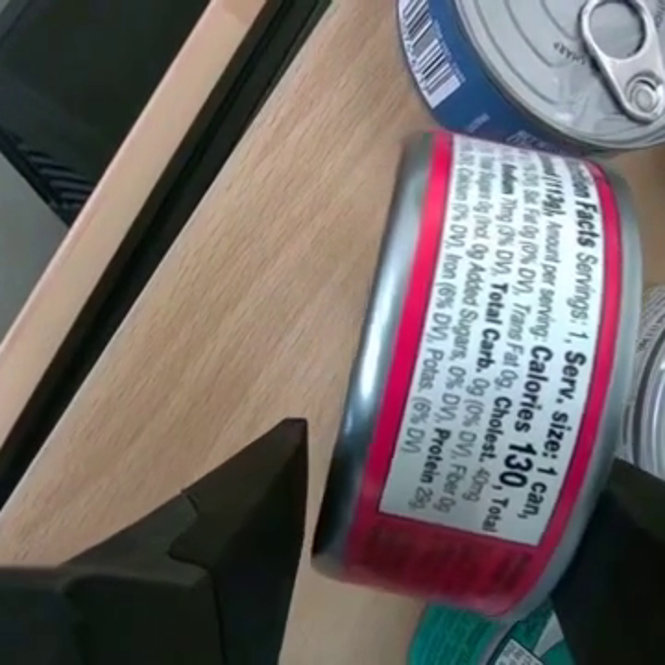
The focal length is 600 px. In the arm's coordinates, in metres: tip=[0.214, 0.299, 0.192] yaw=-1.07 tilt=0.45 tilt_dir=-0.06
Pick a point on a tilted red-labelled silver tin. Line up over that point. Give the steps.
Tilted red-labelled silver tin: pixel (484, 377)
Spot straight below the gripper: (415, 442)
Error right in the picture ≈ -0.005 m (as if seen from straight overhead; perspective puts the point's pixel right of the landing spot)
Error up in the picture ≈ 0.013 m
Picture right, in the arm's axes = (cos(yaw), sin(yaw)) = (cos(-1.07), sin(-1.07)) = (0.480, -0.877)
Picture up, in the arm's axes = (-sin(yaw), cos(yaw)) = (0.877, 0.480)
Move = error right · picture right + error up · picture up = -0.005 · (0.480, -0.877) + 0.013 · (0.877, 0.480) = (0.009, 0.011) m
New position = tip + move = (0.214, 0.299) + (0.009, 0.011) = (0.223, 0.310) m
Distance to move = √(0.009² + 0.011²) = 0.014 m
Lined up already (within 0.02 m)? 0.014 < 0.02, so yes
